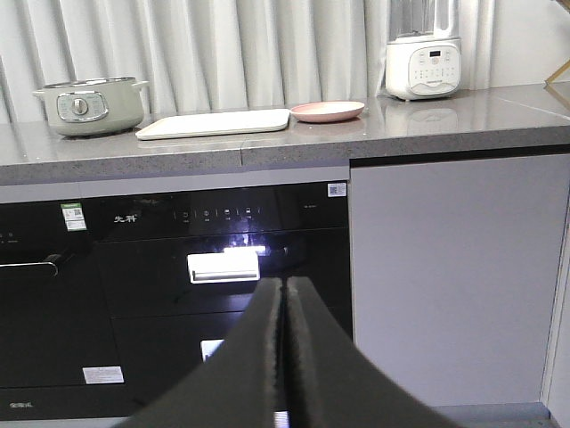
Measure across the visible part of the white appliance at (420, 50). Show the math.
Real size ≈ 20.7 cm
Opposite edges: (386, 50), (460, 50)
Size in pixels = 460 - 386 = 74 px
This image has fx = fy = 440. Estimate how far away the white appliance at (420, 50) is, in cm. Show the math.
Distance from the camera = focal length * real size / size in pixels = 440 * 20.7 / 74 = 123.1 cm
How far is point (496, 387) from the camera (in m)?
1.136
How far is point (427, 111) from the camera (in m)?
1.155
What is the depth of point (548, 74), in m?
1.458
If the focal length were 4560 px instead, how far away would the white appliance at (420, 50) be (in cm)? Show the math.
Distance from the camera = focal length * real size / size in pixels = 4560 * 20.7 / 74 = 1275.6 cm
